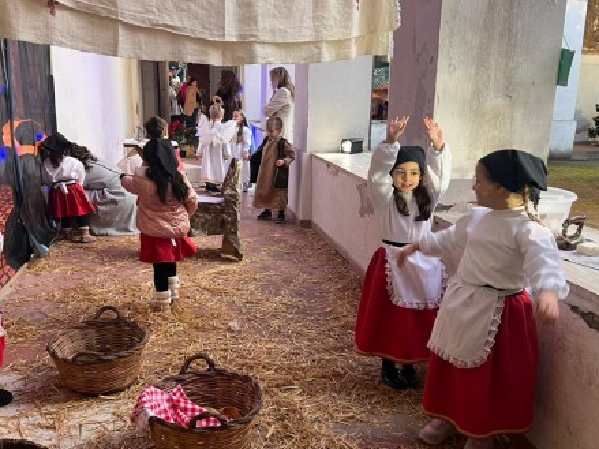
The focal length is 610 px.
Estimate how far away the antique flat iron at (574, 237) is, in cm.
338.9
